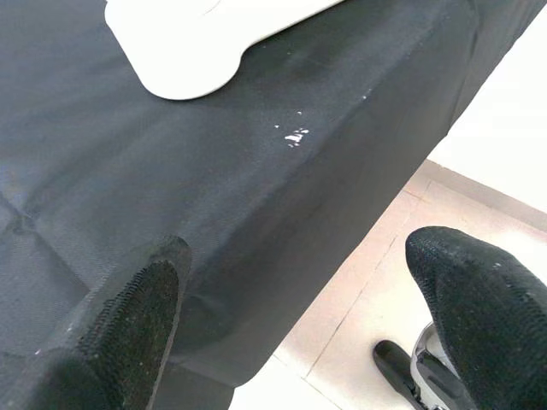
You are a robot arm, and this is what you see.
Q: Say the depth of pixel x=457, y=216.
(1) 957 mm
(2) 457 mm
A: 1
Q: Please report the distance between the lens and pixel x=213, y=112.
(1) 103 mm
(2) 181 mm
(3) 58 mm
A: 2
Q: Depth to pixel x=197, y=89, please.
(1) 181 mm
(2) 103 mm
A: 1
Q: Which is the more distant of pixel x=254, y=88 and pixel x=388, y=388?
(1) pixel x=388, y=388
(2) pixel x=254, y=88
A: 1
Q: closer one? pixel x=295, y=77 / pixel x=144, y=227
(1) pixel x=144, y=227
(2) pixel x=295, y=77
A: 1
